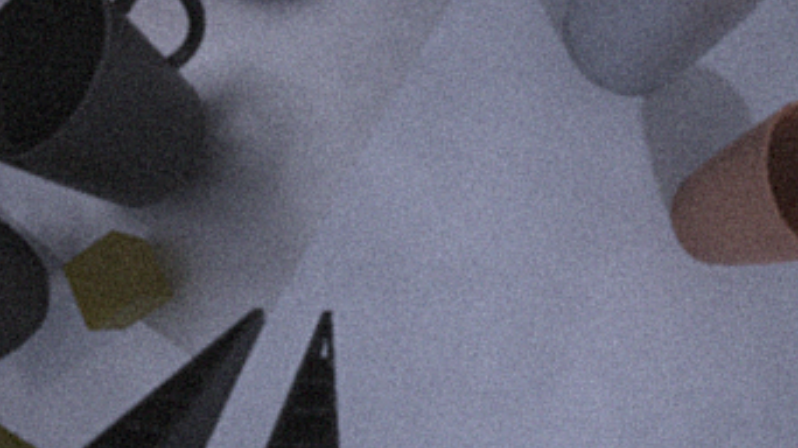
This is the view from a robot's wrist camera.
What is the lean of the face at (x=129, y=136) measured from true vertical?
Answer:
1 degree.
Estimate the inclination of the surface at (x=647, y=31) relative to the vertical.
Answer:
2 degrees.
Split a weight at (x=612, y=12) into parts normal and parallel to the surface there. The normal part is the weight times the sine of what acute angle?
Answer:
2 degrees.
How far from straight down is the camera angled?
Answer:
9 degrees.
